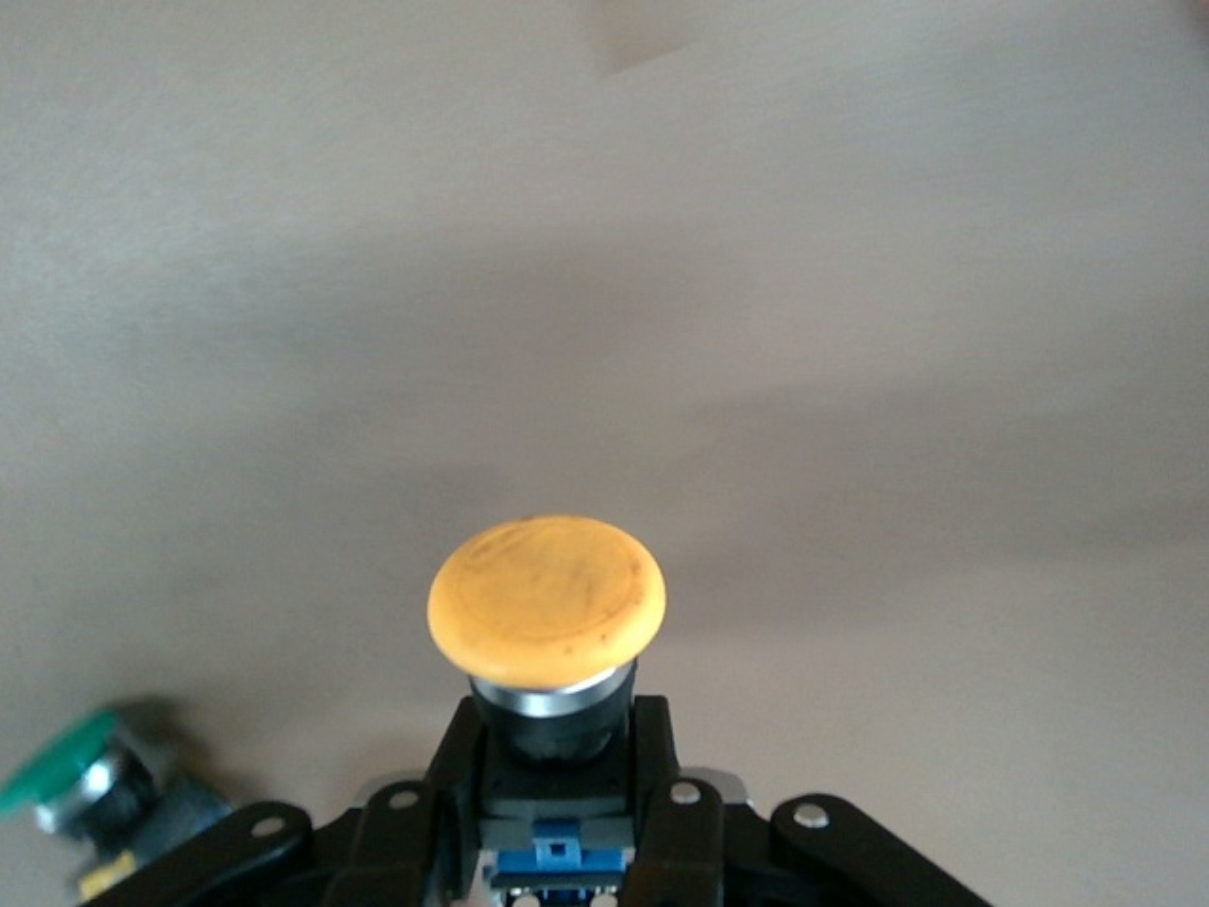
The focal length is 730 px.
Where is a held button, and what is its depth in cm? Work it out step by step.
Location: (544, 603)
Edges: (495, 731), (581, 517)
Size in the image = √((581 - 495)² + (731 - 517)²) = 231 px
Real size ≈ 3.9 cm
Distance from the camera = focal length · real size / size in the image = 730 · 3.9 / 231 = 12.3 cm
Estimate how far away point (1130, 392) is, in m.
0.194
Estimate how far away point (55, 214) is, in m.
0.190
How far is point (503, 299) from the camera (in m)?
0.194
